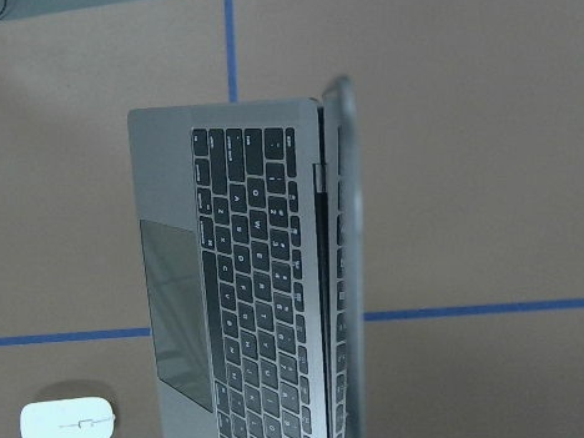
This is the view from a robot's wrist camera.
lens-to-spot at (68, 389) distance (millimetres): 599
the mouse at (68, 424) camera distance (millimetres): 579
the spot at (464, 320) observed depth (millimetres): 539
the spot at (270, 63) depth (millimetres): 589
